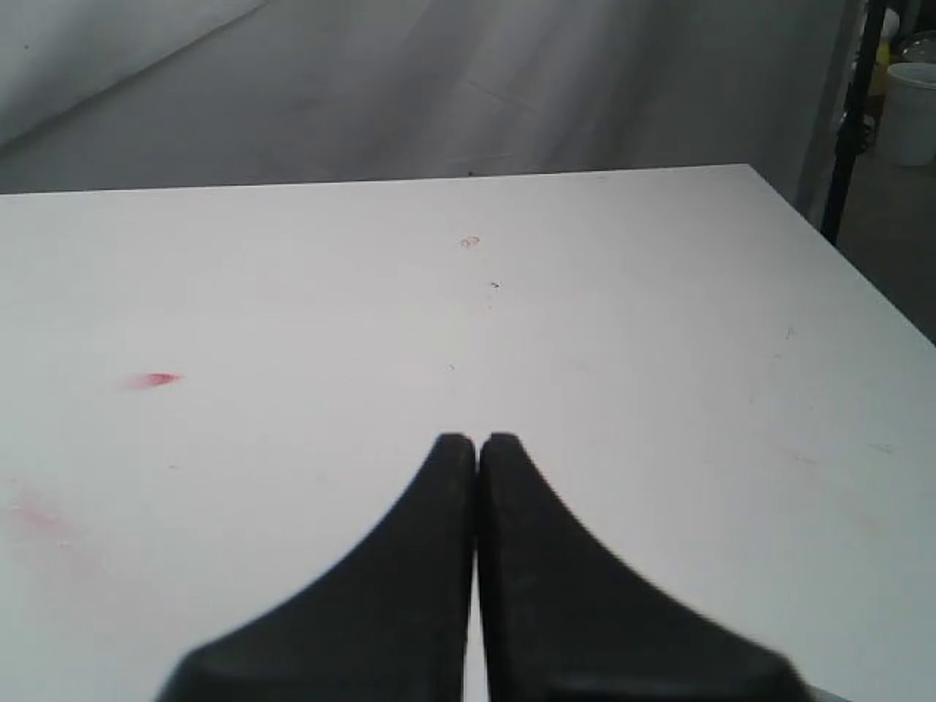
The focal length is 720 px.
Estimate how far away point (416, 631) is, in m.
0.061
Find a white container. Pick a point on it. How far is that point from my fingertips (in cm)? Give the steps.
Where the fingertips would meet: at (475, 524), depth ~ 12.0 cm
White container: at (913, 110), depth ~ 241.0 cm
Forward = object depth - fingertip depth = 241.0 - 12.0 = 229.0 cm
Right of the fingertips ~ 147.8 cm
Down from the fingertips ~ -73.4 cm
Total distance = sqrt(forward**2 + right**2 + down**2) = sqrt(229.0**2 + 147.8**2 + (-73.4)**2) = 282.3 cm
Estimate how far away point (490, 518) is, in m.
0.093
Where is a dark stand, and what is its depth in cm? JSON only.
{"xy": [857, 117], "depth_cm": 91.2}
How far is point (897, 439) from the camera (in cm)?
37.8
